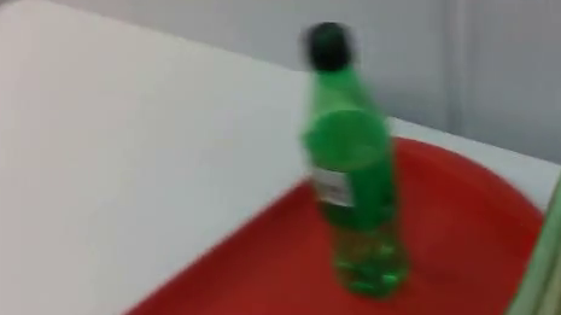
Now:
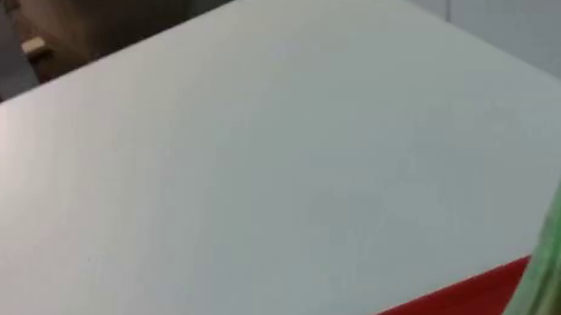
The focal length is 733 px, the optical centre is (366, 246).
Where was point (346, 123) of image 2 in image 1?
[93, 143]
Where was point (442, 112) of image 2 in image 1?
[177, 112]
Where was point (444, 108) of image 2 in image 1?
[179, 107]
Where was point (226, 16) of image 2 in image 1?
out of view
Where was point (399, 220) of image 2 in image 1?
[159, 214]
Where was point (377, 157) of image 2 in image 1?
[128, 166]
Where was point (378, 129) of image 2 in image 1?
[123, 141]
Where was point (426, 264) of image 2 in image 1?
[189, 245]
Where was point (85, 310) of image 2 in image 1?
out of view
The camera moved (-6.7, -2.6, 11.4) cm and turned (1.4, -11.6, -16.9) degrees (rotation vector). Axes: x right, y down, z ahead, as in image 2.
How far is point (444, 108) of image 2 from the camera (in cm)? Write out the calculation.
Match in image 1: (179, 107)
Lens distortion: small
Corrected for the turn = (179, 107) rotated by (-1.4, 11.6, 16.9) degrees = (374, 103)
Shift in x = 374 - 444 = -70 px
Pixels from centre = 374 - 366 = 8 px
Depth = (focal length · move right - pixels from centre · move ahead) / shift = (733 · (-6.7) - 8 · 11.4) / (-70) = (-4911.1 - 91.2) / (-70) = -5002.3 / (-70) = 71.5 cm
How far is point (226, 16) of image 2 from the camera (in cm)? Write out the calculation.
Match in image 1: out of view, so can't triangulate
Depth by eye ≈ 87.2 cm
